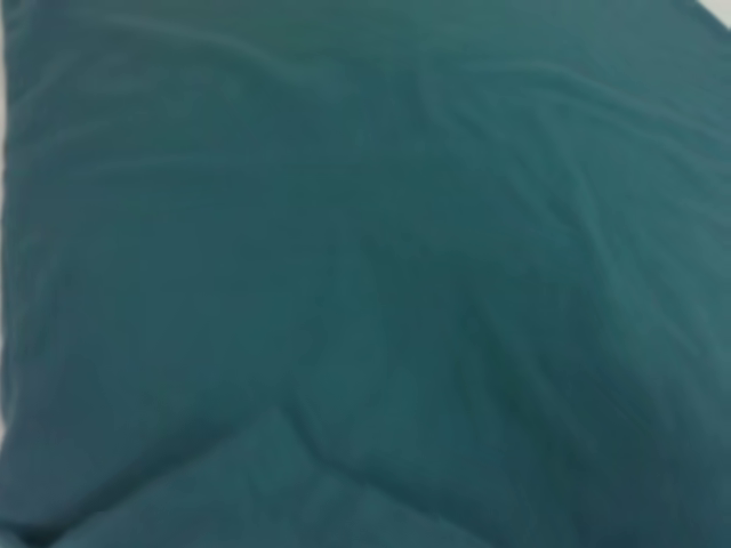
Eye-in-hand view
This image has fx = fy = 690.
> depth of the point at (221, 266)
The camera sees the point at (221, 266) at a depth of 29.0 cm.
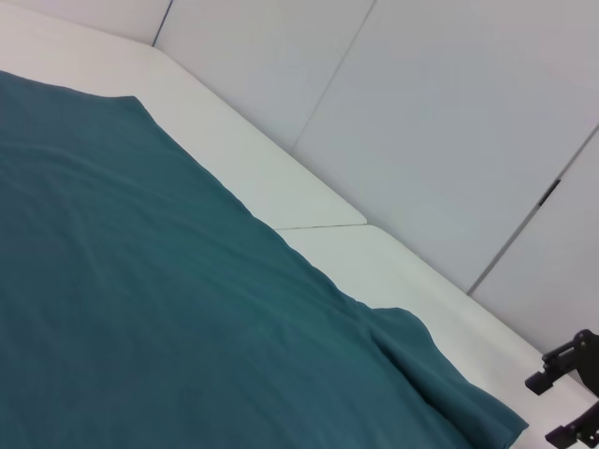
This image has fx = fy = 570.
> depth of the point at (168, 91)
The camera sees the point at (168, 91) at a depth of 92.7 cm.
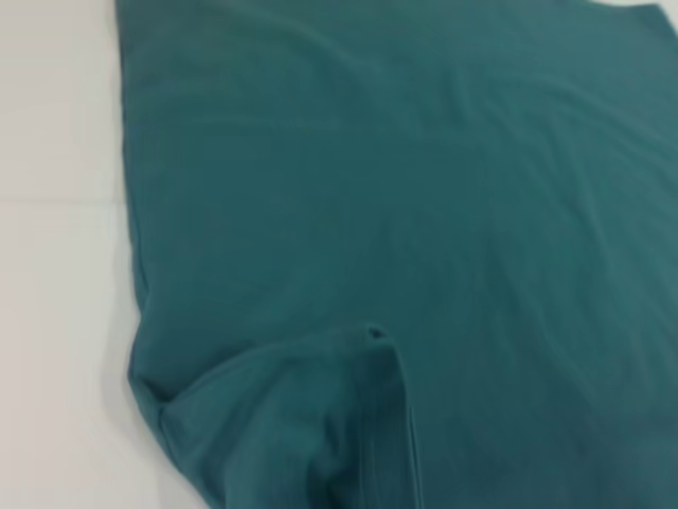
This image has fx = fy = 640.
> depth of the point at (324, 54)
The camera sees the point at (324, 54) at a depth of 42.9 cm.
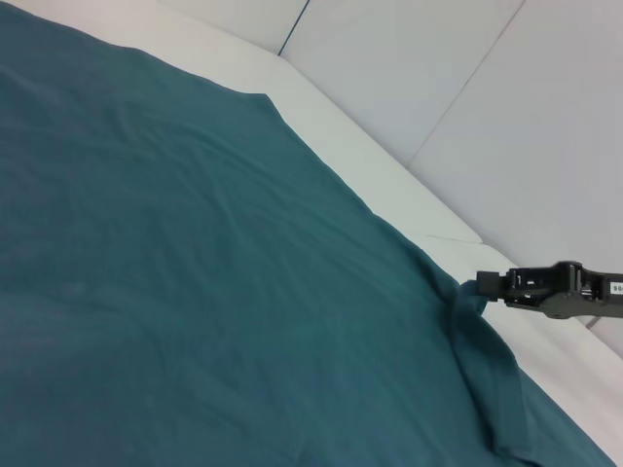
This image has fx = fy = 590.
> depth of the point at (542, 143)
The camera sees the point at (542, 143) at a depth of 85.4 cm.
